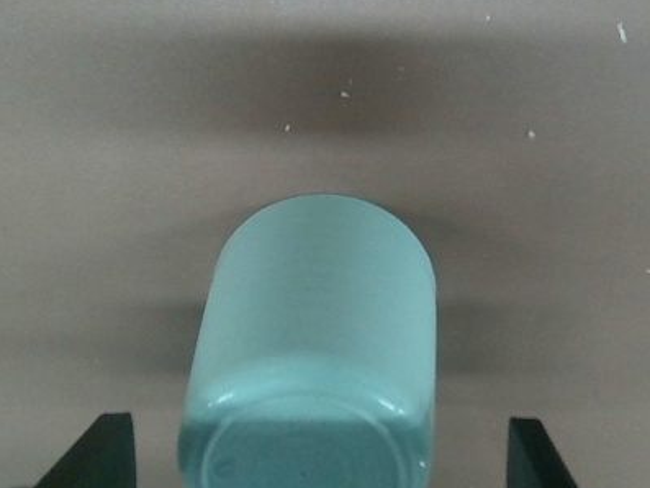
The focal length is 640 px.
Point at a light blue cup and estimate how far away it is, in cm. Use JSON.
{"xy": [308, 433], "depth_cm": 13.1}
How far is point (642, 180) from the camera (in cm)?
20.2
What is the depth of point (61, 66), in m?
0.188
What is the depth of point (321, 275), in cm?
16.5
